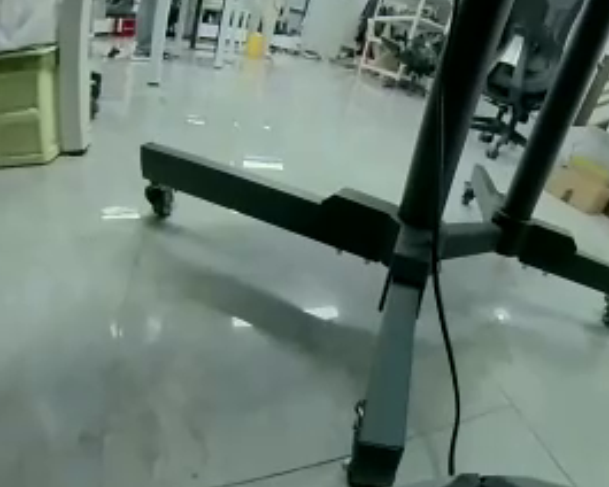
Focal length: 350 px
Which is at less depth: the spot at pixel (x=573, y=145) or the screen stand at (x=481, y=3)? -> Should be the screen stand at (x=481, y=3).
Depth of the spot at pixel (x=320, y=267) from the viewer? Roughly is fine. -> Approximately 511 mm.
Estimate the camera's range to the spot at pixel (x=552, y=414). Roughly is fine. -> Estimated at 278 mm.
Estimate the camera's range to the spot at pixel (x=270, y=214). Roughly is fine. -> Roughly 459 mm from the viewpoint.
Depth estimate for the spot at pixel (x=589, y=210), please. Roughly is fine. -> The depth is 1098 mm.
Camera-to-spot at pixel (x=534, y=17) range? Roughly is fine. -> I'd estimate 1355 mm.
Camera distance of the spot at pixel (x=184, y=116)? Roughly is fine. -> Its depth is about 1267 mm.
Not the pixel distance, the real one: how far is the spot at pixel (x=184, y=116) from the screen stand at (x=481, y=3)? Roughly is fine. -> Roughly 1163 mm.
